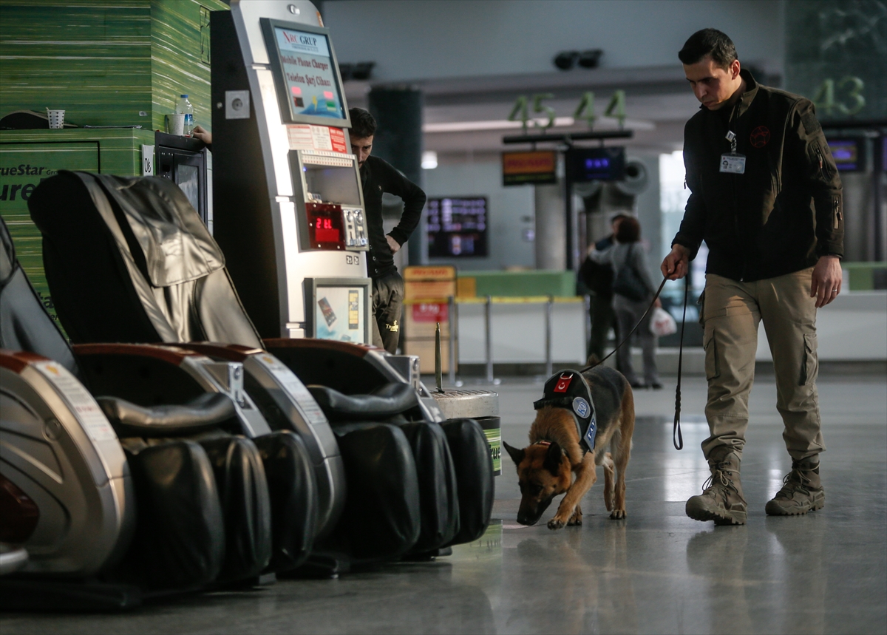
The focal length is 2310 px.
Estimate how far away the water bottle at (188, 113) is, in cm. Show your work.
Endpoints: (179, 98), (191, 134)
Physical size ≈ 17.9 cm
Size in the image = √((191 - 179)² + (134 - 98)²) = 38 px
Depth = focal length · physical size / size in the image = 2310 · 17.9 / 38 = 1088.1 cm
